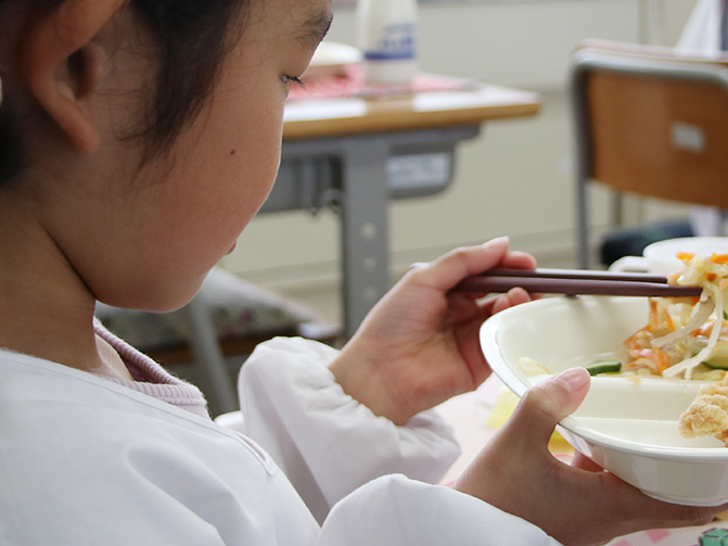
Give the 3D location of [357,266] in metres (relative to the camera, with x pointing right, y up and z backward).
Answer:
(-0.01, 0.01, -2.16)

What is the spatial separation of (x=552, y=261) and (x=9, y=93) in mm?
3410

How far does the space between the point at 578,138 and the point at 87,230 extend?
187cm

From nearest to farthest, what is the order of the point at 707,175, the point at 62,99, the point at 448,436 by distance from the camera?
1. the point at 62,99
2. the point at 448,436
3. the point at 707,175

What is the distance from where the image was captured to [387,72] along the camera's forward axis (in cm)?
231

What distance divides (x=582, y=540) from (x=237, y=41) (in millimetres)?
321

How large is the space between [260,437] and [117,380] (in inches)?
10.4

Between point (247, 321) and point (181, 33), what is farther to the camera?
point (247, 321)

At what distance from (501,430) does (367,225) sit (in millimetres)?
1435

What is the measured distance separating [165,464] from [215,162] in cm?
14

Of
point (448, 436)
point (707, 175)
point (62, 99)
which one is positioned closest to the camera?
point (62, 99)

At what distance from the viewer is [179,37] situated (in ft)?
1.91

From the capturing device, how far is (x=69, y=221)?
0.61 m

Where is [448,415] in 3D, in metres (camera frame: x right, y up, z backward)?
(0.07, -0.11, -1.01)

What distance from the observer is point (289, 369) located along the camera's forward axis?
910 mm

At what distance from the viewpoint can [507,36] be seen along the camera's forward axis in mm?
3572

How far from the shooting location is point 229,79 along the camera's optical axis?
1.97ft

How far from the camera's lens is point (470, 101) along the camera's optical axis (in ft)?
7.03

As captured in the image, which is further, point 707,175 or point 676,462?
point 707,175

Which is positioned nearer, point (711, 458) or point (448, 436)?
point (711, 458)

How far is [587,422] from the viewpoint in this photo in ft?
2.32

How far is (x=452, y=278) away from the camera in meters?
0.93

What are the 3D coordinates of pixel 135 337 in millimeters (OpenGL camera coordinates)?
(-357, -99, -2021)
